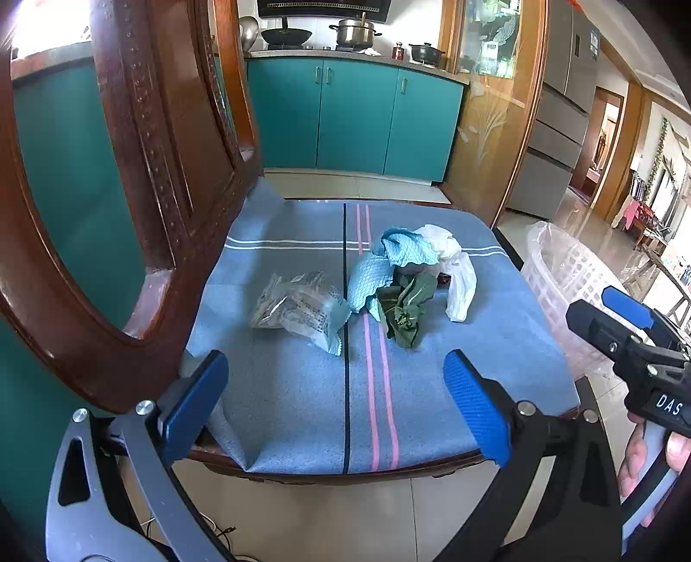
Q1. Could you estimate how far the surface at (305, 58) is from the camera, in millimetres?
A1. 1056 mm.

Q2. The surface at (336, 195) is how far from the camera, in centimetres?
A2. 139.9 cm.

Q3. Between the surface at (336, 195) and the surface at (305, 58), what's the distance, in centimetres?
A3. 82.5 cm.

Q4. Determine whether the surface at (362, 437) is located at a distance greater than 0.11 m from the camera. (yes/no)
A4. Yes.

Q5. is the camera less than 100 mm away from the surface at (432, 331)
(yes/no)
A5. No.

